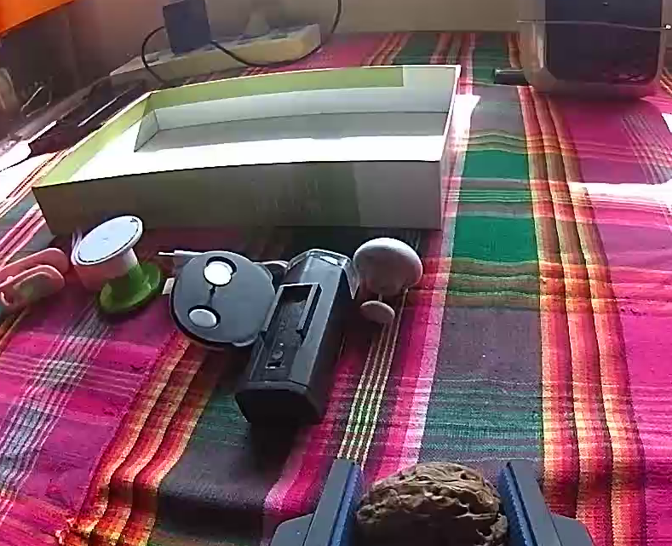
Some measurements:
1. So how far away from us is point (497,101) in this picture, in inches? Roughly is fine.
about 15 in
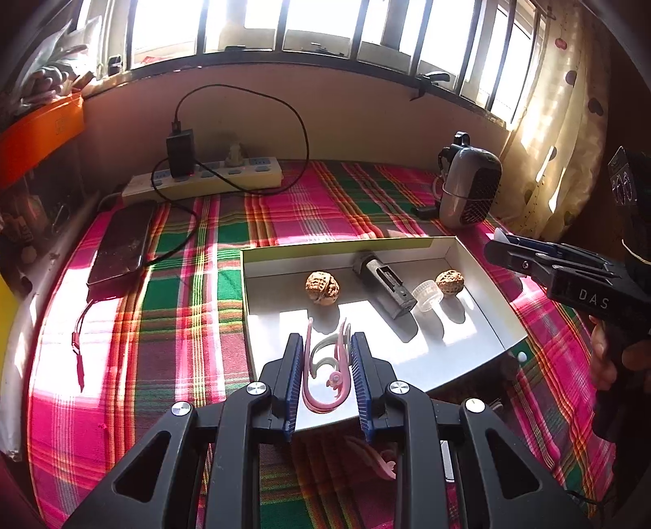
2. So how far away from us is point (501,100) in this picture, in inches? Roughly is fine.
about 18 in
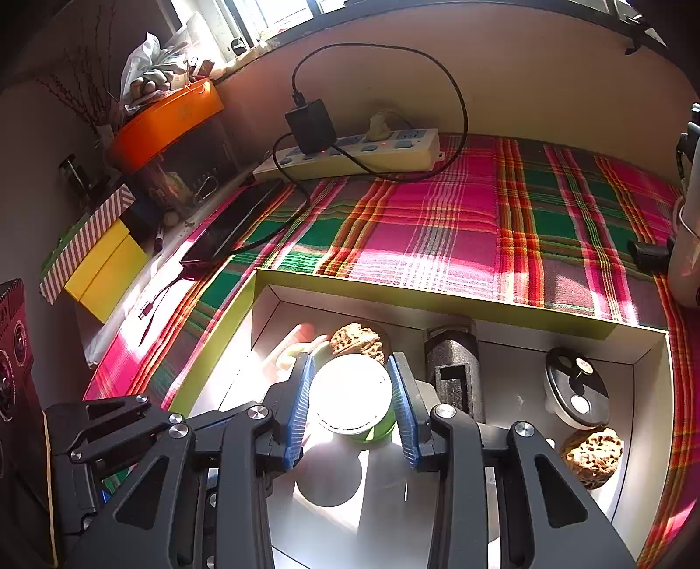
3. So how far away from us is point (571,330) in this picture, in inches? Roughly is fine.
about 3 in
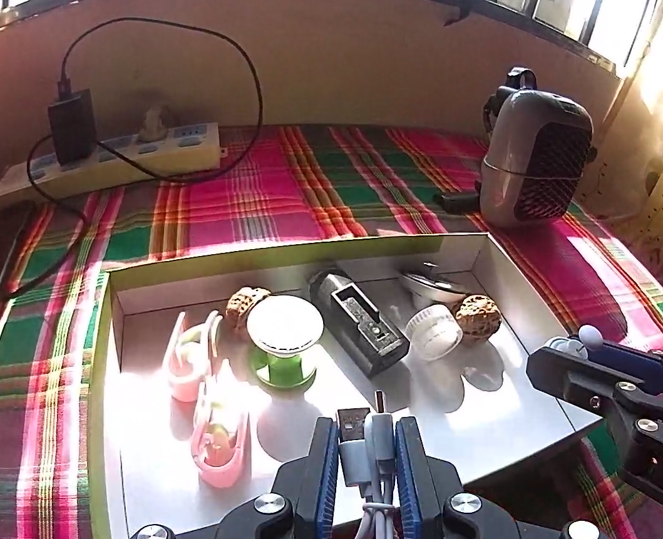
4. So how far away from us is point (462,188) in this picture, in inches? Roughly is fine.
about 16 in
